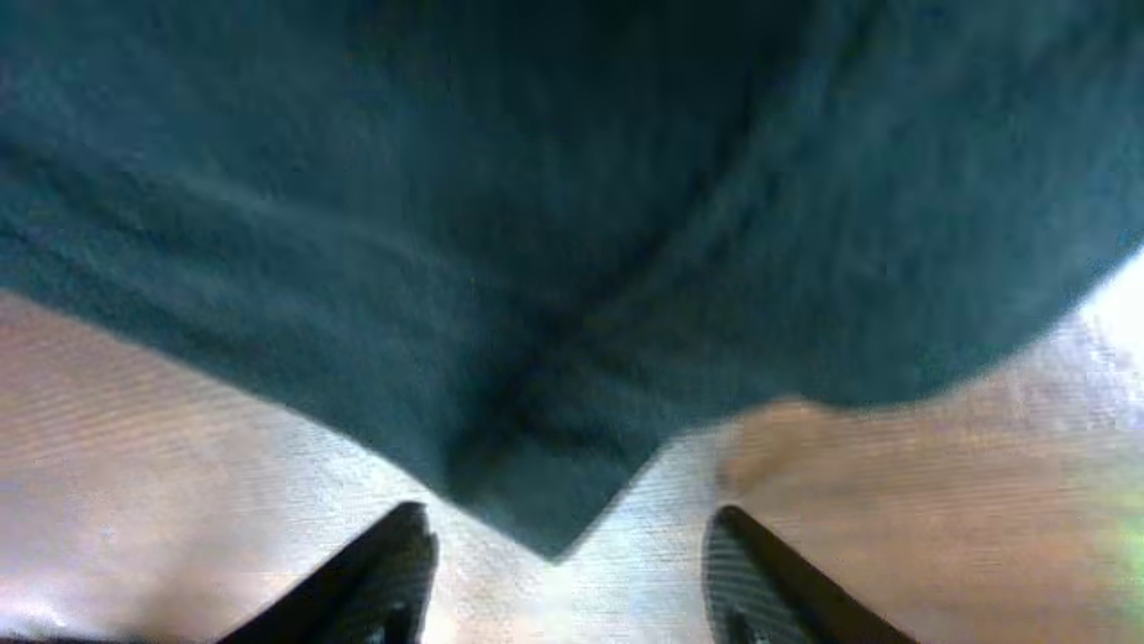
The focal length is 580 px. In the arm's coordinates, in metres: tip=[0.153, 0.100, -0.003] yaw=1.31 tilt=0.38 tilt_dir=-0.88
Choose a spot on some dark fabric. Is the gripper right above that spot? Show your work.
Dark fabric: at (526, 229)
Where the gripper would land: (580, 474)
Gap right in the picture ≈ -0.008 m
Gap up in the picture ≈ 0.050 m
Picture right, in the arm's axes = (cos(yaw), sin(yaw)) = (cos(1.31), sin(1.31)) = (0.258, 0.966)
Picture up, in the arm's axes = (-sin(yaw), cos(yaw)) = (-0.966, 0.258)
Move = gap right × picture right + gap up × picture up = -0.008 × (0.258, 0.966) + 0.050 × (-0.966, 0.258) = (-0.050, 0.005) m
Goal = tip + move = (0.153, 0.100) + (-0.050, 0.005) = (0.103, 0.105) m
Length of the move = √((-0.050)² + 0.005²) = 0.050 m
Lined up (within 0.02 m)? 0.050 ≥ 0.02, so no
